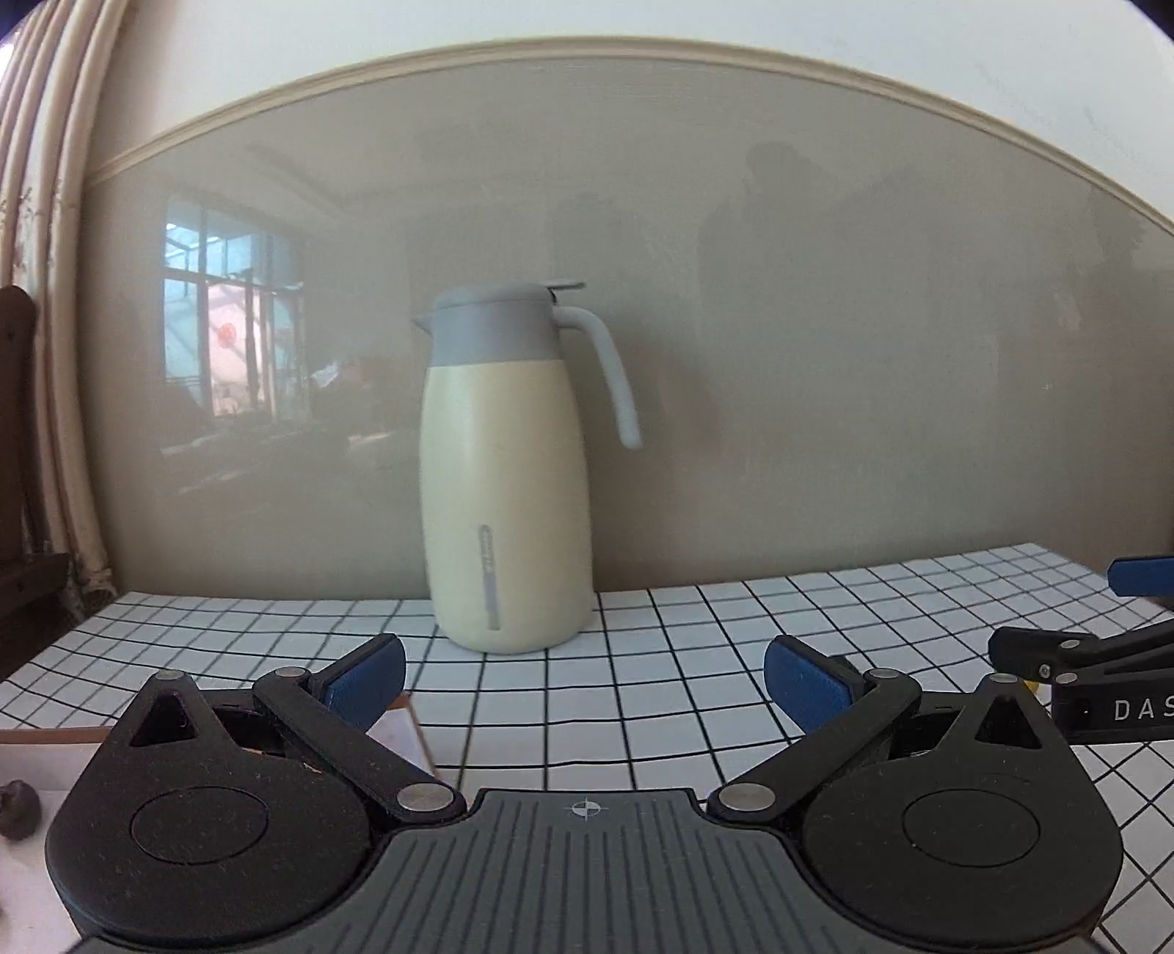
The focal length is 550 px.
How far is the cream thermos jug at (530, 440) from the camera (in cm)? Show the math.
True span ≈ 26.7 cm
Endpoints: (530, 284), (530, 651)
Span in pixels = 651 - 284 = 367 px
Distance = focal length × true span / span in pixels = 550 × 26.7 / 367 = 40.0 cm
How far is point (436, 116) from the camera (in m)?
0.43
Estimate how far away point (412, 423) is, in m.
0.50
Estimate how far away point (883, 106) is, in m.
0.44
